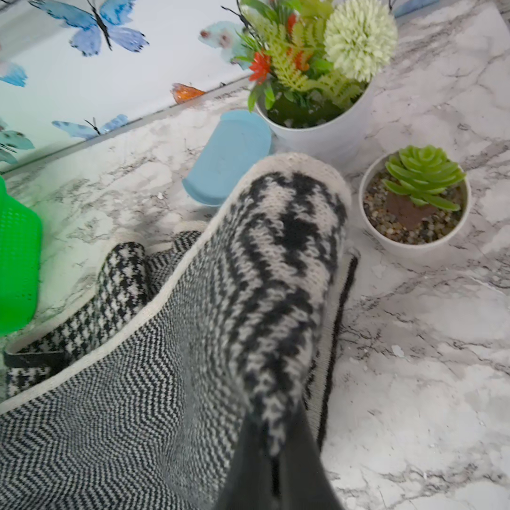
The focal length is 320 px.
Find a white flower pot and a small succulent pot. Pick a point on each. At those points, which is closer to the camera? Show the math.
White flower pot: pixel (330, 141), depth ≈ 33.2 cm
Small succulent pot: pixel (390, 220), depth ≈ 29.3 cm
Compare the depths: 29.3 < 33.2
Closer to the camera: small succulent pot
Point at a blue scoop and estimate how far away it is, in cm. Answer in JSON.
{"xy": [239, 141], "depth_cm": 46.7}
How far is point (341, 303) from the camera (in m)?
0.36
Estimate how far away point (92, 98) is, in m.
0.56
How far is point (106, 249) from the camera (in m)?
0.50
